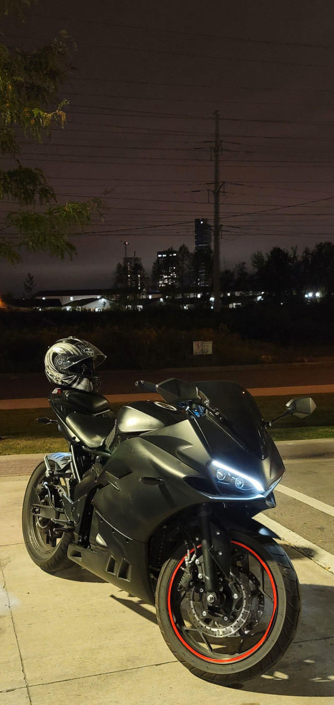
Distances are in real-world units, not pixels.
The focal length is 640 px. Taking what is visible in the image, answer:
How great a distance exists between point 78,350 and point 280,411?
8.98 meters

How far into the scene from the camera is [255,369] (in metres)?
26.5

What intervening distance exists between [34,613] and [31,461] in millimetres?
4048

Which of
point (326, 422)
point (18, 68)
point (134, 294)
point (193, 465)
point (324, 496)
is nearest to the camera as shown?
point (193, 465)

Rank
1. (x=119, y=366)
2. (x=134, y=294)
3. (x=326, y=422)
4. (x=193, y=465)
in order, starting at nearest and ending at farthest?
(x=193, y=465)
(x=326, y=422)
(x=119, y=366)
(x=134, y=294)

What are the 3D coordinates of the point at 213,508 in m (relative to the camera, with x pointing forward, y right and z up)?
(3.14, 0.23, -0.77)

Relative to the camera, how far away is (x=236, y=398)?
3.27 m

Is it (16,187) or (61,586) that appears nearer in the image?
(61,586)

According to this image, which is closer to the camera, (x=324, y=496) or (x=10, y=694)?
(x=10, y=694)

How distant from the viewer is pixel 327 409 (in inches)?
533

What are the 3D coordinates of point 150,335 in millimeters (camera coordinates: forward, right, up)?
(29484, -763, 799)

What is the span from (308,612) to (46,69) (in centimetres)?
857

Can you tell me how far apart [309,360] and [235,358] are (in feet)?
14.3

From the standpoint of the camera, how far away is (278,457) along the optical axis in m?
3.34

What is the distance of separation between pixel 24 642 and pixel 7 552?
147cm

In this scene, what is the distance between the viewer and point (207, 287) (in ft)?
251

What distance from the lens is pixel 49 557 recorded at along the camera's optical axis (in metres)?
4.49

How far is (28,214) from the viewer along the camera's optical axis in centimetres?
974

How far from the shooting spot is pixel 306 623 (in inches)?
153

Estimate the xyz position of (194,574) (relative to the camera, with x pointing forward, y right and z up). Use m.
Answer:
(3.13, 0.14, -1.10)

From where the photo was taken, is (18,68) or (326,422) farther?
(326,422)

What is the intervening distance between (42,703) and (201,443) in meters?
1.49

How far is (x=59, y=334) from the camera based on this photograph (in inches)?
1278
